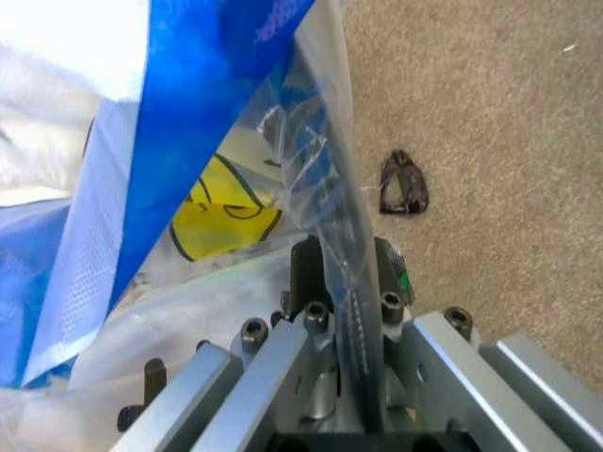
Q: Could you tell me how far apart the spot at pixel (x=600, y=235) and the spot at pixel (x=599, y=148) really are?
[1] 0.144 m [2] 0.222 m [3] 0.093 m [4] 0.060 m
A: 4
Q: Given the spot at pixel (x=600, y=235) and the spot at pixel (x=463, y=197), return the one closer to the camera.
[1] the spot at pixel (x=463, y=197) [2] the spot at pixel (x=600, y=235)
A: 2
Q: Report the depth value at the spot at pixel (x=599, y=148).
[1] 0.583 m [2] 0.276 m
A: 2
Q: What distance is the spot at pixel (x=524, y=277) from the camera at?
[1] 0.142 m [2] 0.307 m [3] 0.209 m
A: 2
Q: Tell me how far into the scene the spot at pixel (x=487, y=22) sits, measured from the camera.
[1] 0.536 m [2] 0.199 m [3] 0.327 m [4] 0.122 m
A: 3
